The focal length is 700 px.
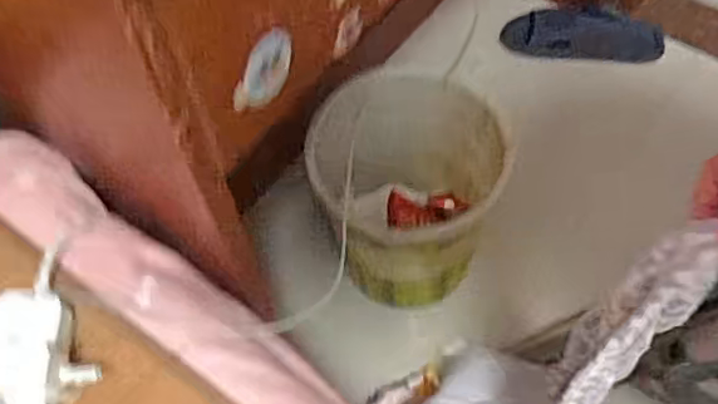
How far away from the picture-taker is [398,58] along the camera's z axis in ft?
4.228

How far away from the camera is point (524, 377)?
0.798m

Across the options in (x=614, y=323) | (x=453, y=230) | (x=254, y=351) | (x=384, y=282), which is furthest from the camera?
(x=384, y=282)

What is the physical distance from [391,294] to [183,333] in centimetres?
46.2

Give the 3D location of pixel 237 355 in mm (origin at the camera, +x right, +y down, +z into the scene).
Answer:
(-93, 118, 537)

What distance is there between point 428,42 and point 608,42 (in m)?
0.326

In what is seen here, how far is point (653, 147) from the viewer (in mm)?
1278

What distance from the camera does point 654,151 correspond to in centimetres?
127.8

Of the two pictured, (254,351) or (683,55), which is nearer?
(254,351)

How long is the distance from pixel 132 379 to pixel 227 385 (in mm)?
72

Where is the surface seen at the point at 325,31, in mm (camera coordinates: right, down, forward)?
(-22, -113, 463)

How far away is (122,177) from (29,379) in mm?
288

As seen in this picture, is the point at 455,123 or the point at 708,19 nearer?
the point at 455,123

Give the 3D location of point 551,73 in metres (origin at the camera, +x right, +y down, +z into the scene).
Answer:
(0.350, -0.234, 1.269)

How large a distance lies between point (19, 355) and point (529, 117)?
1008mm

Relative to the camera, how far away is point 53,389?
483 mm

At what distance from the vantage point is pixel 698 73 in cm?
125.2

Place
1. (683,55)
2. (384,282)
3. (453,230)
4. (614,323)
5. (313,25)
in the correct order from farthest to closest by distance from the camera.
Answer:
(683,55)
(384,282)
(453,230)
(614,323)
(313,25)

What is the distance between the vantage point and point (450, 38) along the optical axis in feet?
4.238

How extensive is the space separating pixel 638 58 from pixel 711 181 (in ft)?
3.111

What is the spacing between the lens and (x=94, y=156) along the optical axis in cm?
71.9

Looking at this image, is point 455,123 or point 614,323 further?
point 455,123

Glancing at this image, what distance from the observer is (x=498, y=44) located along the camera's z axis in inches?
50.45
